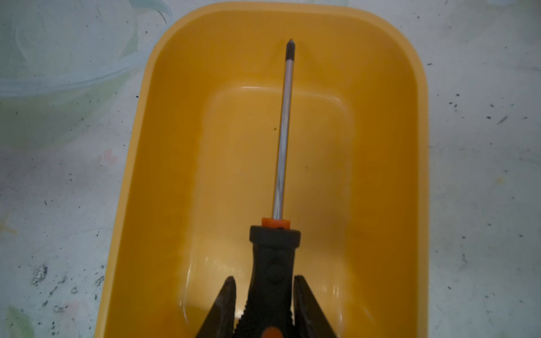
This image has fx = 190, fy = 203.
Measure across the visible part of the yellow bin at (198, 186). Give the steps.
Actual size ≈ 15.8 cm
Edge pixels: (125, 169), (427, 169)
Apparent size = 427 − 125 = 302 px
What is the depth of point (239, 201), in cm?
16.3
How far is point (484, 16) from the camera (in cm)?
17.5
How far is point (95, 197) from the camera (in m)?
0.181
